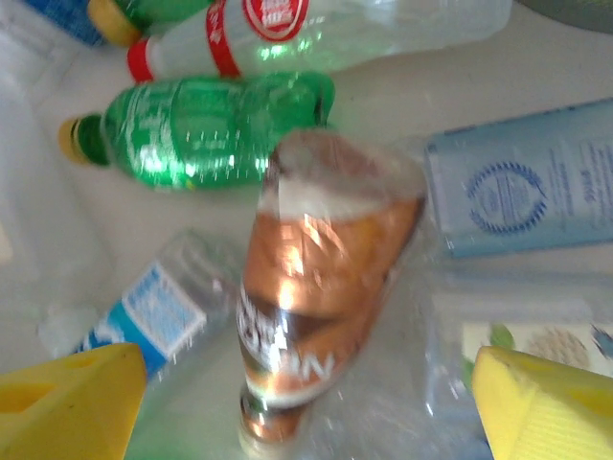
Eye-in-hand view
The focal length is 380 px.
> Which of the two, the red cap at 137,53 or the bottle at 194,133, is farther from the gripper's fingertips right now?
The red cap.
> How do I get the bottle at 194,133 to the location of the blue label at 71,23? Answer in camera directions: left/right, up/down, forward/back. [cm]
8.7 centimeters to the left; 7.7 centimeters up; 4.6 centimeters forward.
